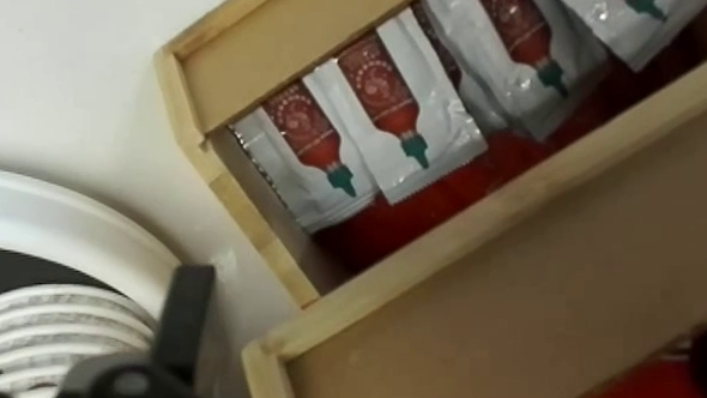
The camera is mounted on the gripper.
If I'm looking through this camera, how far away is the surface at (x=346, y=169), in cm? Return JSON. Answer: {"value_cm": 28.8}
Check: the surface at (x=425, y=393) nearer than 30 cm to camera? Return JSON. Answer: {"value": true}
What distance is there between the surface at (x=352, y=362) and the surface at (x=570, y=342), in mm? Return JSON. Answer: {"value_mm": 44}
